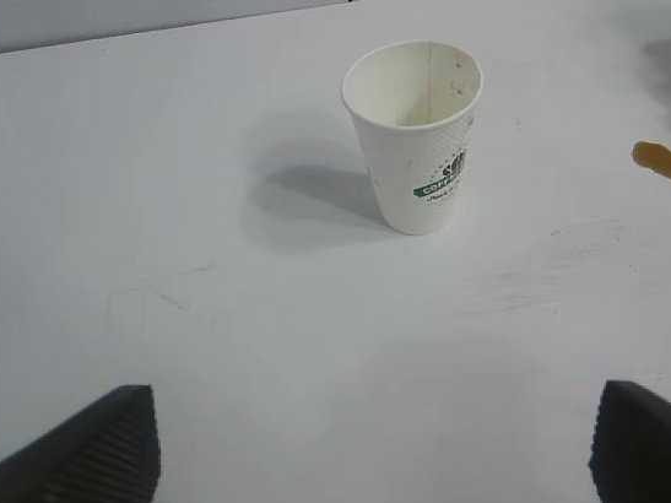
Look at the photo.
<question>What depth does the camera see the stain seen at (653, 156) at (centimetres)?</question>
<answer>I'd say 51 centimetres.</answer>
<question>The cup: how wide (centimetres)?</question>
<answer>Looks like 8 centimetres.</answer>
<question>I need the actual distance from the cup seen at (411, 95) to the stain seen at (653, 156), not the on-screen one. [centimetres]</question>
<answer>Around 20 centimetres, point to point.</answer>
